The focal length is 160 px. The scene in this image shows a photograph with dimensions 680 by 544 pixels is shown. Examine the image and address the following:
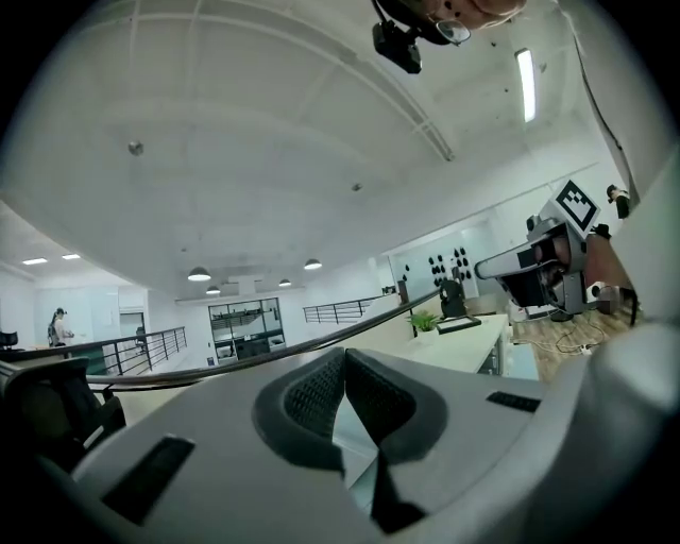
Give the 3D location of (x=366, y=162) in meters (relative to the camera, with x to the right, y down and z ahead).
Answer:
(0.456, -2.052, 2.706)

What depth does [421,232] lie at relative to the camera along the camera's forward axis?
3.231m

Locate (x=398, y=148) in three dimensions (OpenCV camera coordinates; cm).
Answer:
(105.7, -226.3, 247.6)

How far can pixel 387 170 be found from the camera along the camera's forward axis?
3018 millimetres

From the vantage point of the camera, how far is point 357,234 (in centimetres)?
436.1

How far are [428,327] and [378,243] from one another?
12.270ft

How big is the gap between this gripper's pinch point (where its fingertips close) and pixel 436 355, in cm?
36.3

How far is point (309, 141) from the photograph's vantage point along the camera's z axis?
207.0 centimetres

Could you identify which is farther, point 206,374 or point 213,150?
point 213,150

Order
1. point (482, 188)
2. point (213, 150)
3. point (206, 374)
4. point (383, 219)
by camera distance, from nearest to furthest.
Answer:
point (206, 374) < point (213, 150) < point (482, 188) < point (383, 219)

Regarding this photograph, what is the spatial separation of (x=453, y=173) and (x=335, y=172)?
237.2 cm

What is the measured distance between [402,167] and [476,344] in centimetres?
371.8

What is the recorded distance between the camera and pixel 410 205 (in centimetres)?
331.1

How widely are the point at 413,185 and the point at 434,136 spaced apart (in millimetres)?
1246

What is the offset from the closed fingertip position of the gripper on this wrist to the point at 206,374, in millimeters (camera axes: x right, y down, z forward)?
(-511, 337, 318)

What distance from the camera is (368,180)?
125.69 inches

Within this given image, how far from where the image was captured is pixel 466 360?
0.869 feet

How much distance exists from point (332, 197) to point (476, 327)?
359.1 centimetres

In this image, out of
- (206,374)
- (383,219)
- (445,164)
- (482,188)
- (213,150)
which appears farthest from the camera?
(383,219)

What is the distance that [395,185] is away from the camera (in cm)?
352.3

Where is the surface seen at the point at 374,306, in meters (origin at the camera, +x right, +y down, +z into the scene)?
(0.654, 0.742, 3.155)

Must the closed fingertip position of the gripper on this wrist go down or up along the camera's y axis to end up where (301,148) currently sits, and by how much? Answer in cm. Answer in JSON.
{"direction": "up", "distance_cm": 197.5}

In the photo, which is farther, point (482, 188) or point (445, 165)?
point (445, 165)

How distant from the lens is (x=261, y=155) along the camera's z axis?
2047 millimetres

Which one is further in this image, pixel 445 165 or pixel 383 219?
pixel 383 219

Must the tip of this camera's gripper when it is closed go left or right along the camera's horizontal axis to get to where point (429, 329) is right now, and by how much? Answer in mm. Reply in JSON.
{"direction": "right", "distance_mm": 242}

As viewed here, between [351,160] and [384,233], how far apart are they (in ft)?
6.118
